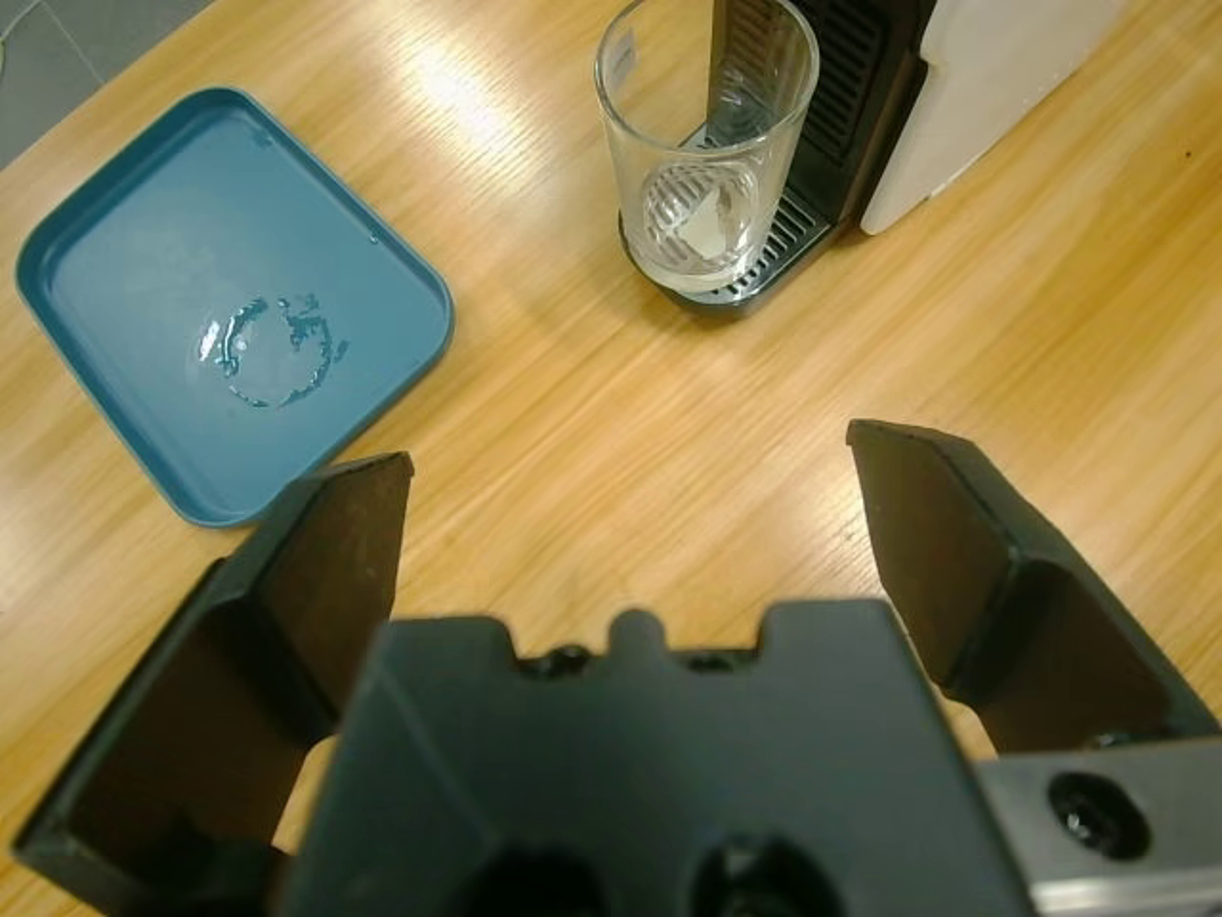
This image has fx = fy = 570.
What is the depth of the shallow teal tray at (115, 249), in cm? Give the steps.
Physical span ~ 17.1 cm
Opposite edges: (104, 411), (353, 194)
Span in pixels = sqrt((353 - 104)**2 + (411 - 194)**2) = 330 px
Depth = focal length * physical span / span in pixels = 570 * 17.1 / 330 = 29.5 cm
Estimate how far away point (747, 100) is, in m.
0.242
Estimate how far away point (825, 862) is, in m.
0.039
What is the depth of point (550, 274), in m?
0.294
